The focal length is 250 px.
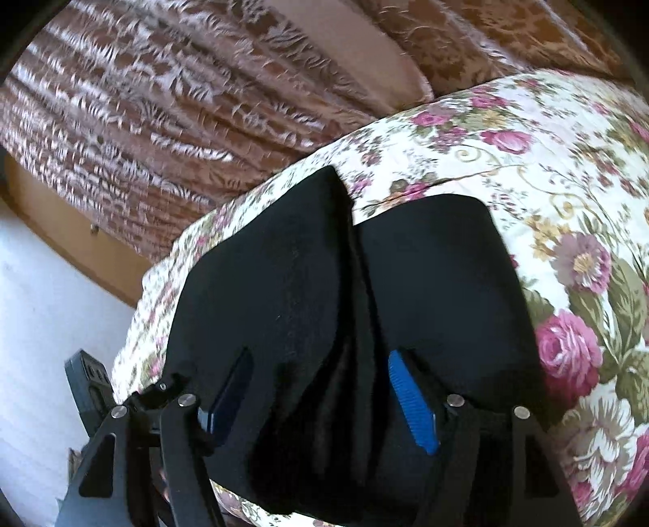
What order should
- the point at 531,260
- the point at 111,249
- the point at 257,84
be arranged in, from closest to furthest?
the point at 531,260
the point at 257,84
the point at 111,249

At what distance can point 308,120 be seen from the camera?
17.89 inches

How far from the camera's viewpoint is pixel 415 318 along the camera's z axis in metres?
0.126

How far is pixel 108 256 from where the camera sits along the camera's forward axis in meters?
1.148

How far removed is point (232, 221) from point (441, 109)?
1.579 feet

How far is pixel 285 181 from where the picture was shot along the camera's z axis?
46.6 centimetres

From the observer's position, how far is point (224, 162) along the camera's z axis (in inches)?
21.06

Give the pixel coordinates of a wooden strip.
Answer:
(81,239)

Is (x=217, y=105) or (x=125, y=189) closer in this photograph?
(x=217, y=105)

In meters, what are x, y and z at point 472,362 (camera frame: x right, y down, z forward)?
(0.072, 0.038, 0.097)

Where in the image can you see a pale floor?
(41,304)

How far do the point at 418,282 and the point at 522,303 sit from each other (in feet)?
0.201

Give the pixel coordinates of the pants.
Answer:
[284,276]

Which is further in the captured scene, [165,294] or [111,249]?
[111,249]

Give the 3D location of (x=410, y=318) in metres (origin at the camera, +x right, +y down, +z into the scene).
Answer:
(0.049, 0.019, 0.127)

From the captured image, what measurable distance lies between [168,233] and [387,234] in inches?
34.24

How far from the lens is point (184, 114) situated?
39.9cm

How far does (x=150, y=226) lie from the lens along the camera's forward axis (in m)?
0.723

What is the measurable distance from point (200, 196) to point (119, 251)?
94.9 centimetres

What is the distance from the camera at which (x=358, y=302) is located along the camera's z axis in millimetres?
146
